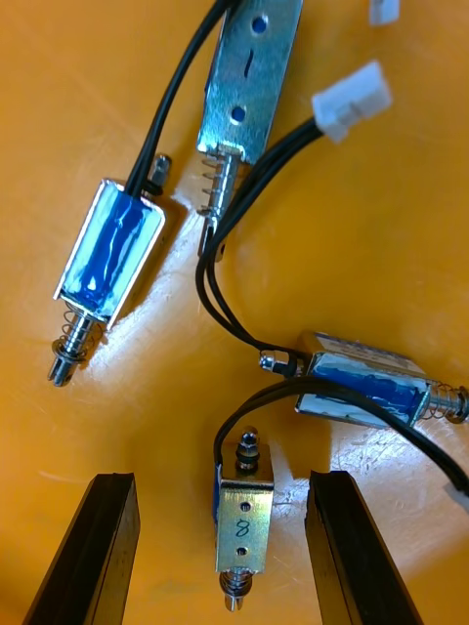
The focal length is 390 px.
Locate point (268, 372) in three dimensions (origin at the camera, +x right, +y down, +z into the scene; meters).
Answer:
(0.011, 0.018, 0.101)

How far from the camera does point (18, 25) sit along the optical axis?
3.27 inches

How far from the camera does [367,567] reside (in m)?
0.07

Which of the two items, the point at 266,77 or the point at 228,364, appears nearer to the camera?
the point at 266,77

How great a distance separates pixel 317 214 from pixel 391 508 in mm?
88

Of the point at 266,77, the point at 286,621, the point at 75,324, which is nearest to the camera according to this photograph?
the point at 266,77

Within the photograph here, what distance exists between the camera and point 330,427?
10.4cm

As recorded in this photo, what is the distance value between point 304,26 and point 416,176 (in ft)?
0.13

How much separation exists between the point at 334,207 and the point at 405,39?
0.04 metres

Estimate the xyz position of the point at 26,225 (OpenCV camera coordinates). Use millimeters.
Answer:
(-49, -19, 95)

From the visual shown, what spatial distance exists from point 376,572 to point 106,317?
0.245 feet

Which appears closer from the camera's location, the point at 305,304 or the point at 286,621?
the point at 305,304

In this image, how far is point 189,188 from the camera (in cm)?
9.0

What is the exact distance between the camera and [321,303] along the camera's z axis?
0.311ft

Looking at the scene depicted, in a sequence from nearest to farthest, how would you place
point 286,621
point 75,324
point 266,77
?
point 266,77
point 75,324
point 286,621

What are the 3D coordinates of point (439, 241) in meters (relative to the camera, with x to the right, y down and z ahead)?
(0.050, -0.014, 0.089)

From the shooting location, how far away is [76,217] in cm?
9.3

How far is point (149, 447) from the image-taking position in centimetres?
11.0

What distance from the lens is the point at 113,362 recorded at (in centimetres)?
10.3

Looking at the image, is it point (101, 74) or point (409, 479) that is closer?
point (101, 74)

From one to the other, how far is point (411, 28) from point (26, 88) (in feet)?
0.28

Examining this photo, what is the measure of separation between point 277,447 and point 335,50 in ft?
0.32

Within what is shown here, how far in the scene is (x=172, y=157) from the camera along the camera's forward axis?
88 millimetres
